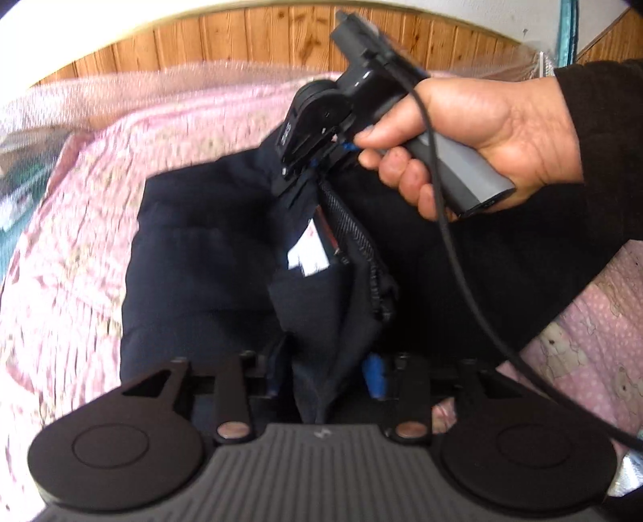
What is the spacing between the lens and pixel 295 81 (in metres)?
0.533

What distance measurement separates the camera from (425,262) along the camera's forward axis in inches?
9.47

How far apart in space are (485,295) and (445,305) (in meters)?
0.043

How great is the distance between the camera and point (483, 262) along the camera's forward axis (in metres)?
0.243

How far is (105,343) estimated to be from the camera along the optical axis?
19.5 centimetres

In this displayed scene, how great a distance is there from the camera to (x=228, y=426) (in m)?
0.060

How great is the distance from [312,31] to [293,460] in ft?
2.267

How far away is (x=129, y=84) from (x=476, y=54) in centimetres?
86.2

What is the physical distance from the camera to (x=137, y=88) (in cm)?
36.6

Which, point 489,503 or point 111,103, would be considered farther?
point 111,103

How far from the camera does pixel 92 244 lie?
26.7 centimetres

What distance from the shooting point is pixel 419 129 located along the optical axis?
0.575 ft

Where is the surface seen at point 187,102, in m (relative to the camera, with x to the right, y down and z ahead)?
(-0.262, -0.328, 0.460)

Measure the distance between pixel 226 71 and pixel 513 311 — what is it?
59.2 centimetres

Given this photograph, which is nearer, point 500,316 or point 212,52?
point 500,316

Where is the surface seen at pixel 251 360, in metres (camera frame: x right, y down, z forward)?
(-0.026, 0.031, 0.102)

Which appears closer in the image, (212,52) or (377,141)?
(377,141)

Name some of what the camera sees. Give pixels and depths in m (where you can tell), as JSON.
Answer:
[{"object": "wooden headboard", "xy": [241, 44], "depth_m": 0.448}, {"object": "white label", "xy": [309, 253]}, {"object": "dark navy garment", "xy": [201, 261]}, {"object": "pink teddy-bear quilt", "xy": [80, 241], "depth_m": 0.270}]
